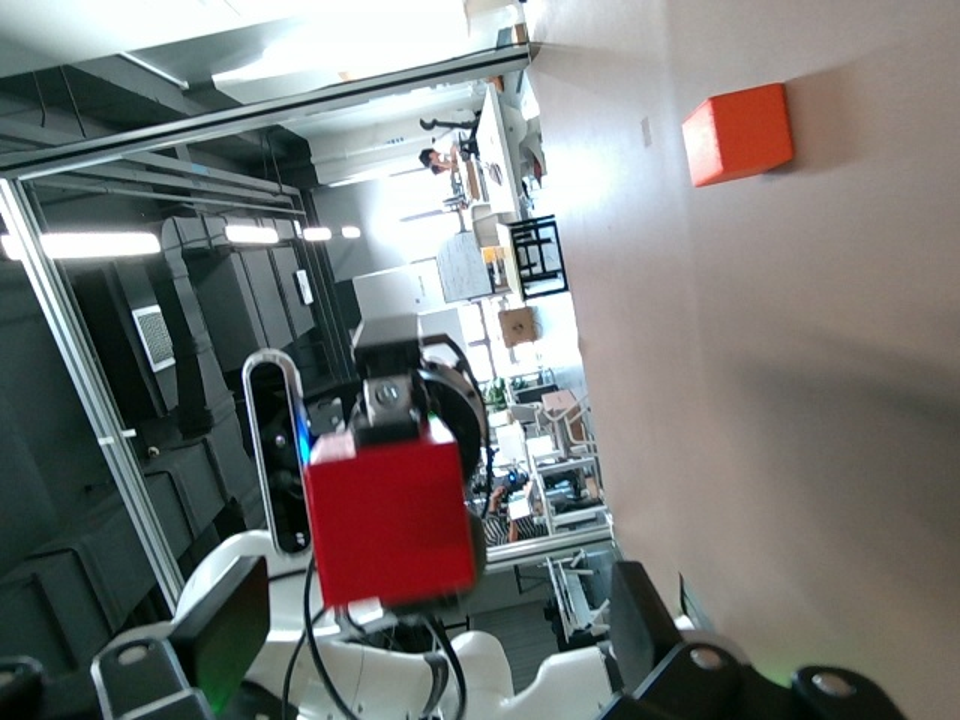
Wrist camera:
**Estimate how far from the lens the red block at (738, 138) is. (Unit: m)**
0.368

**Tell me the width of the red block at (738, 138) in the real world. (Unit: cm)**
6.6

